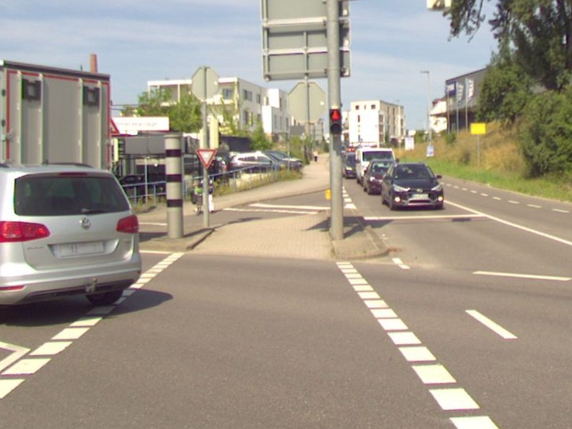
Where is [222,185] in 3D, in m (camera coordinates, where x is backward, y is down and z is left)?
(-45.17, -1.71, 3.73)

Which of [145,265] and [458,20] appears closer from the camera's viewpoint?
[145,265]

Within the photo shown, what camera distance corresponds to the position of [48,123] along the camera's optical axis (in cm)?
1511

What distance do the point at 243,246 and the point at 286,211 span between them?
1063cm

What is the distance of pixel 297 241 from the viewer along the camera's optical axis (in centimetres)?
1788

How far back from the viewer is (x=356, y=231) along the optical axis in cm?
1818

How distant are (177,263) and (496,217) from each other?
1543 centimetres

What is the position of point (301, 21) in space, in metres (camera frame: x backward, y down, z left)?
(-16.54, -4.19, -0.35)

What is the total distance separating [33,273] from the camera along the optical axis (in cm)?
727

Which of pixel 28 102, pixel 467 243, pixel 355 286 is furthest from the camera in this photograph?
pixel 467 243

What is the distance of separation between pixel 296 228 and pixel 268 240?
96.6 inches

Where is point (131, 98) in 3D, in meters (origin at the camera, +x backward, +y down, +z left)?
(-16.53, -2.48, 3.35)

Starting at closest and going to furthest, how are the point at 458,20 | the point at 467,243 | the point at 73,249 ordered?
the point at 73,249
the point at 467,243
the point at 458,20

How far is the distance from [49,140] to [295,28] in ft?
18.6

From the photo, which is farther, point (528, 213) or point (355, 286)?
point (528, 213)

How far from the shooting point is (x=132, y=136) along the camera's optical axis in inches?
654

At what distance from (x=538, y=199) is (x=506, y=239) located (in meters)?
14.0

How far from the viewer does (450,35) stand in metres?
45.1

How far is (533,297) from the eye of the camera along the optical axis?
9425mm

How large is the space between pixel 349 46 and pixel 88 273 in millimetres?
10308

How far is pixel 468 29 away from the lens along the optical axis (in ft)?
145

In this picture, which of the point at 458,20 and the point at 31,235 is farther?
the point at 458,20

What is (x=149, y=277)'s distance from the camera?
311 inches
